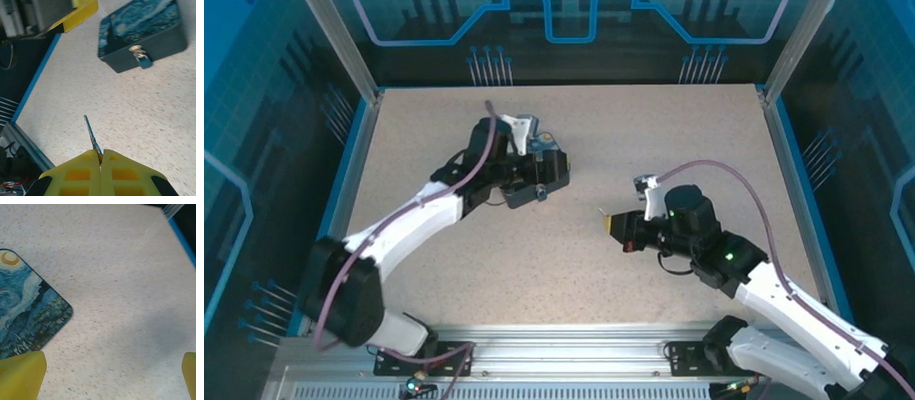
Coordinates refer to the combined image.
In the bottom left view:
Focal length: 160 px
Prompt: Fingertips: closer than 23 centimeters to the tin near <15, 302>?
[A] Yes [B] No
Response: [A] Yes

